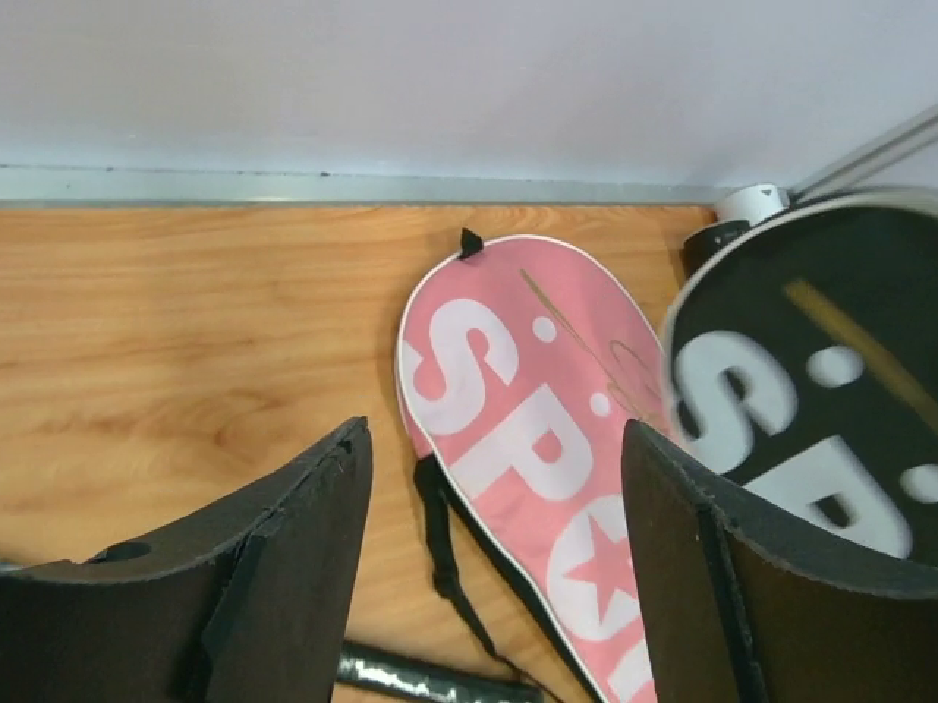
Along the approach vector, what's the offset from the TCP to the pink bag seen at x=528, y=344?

229 millimeters ahead.

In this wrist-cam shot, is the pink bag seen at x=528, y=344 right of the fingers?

Yes.

